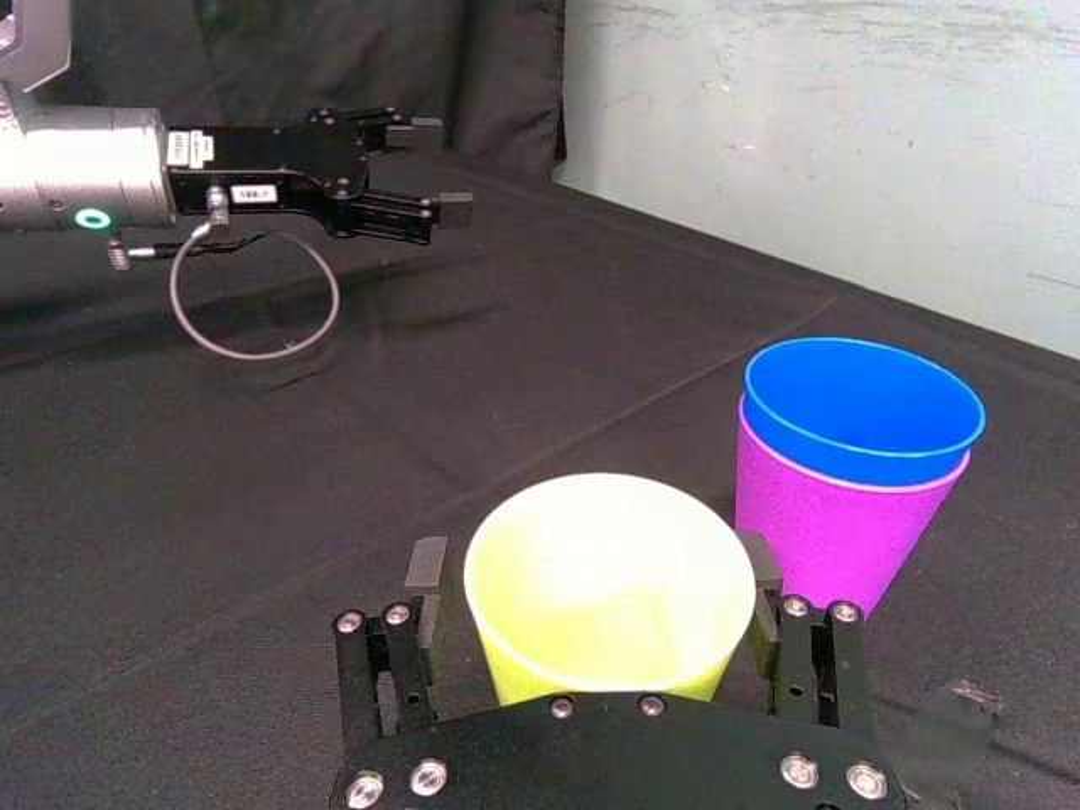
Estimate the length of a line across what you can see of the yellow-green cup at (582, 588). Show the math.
True size ~ 6.8 cm
Opposite edges: (465, 591), (755, 584)
Size in pixels = sqrt((755 - 465)**2 + (591 - 584)**2) = 290 px
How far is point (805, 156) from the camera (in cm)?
76.1
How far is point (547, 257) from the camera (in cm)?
52.8
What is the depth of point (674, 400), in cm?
35.4
